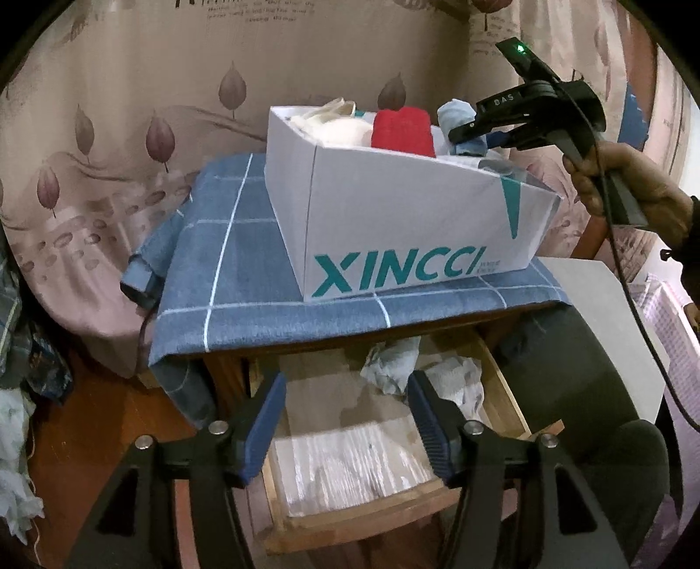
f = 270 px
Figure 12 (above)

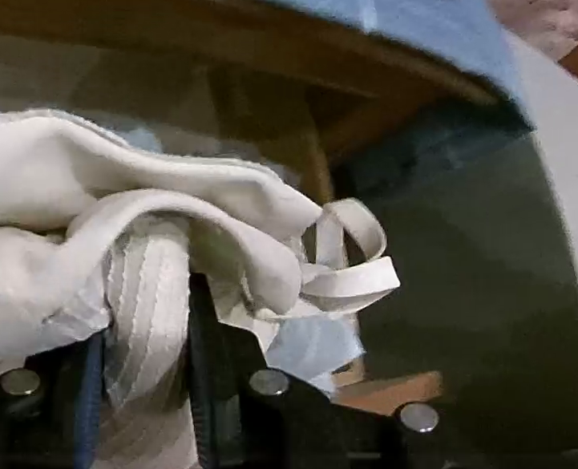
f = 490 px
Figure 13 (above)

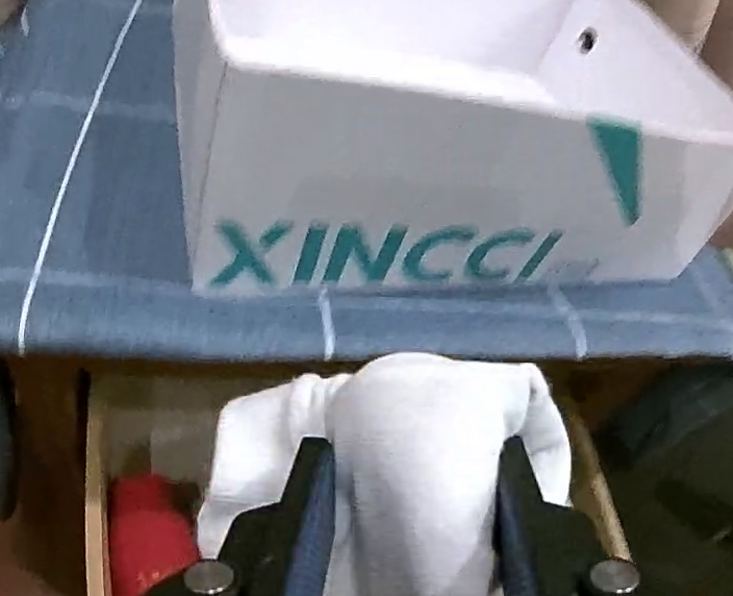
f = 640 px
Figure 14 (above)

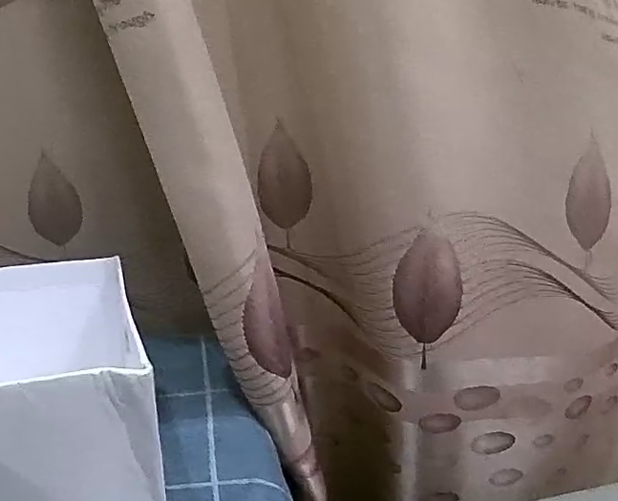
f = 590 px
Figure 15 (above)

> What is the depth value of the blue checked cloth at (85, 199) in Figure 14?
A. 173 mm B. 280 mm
B
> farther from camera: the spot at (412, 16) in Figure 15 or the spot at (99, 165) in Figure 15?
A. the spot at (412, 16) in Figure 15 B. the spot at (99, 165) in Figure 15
B
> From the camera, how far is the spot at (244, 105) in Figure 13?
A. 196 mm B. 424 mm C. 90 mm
B
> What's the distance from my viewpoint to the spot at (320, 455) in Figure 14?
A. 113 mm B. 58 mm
A
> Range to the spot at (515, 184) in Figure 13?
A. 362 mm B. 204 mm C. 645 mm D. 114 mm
A
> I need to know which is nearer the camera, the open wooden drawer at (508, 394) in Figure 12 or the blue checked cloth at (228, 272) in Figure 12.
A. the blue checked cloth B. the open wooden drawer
A
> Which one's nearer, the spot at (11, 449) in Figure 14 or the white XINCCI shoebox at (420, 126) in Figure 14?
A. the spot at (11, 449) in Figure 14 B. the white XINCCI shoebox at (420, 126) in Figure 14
B
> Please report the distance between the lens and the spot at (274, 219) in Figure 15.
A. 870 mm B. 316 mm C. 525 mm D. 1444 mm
C
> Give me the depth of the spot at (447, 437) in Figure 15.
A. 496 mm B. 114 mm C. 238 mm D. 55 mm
A
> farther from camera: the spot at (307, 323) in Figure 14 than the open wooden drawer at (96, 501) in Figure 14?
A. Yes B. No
B
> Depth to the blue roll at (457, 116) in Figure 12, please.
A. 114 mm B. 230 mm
B
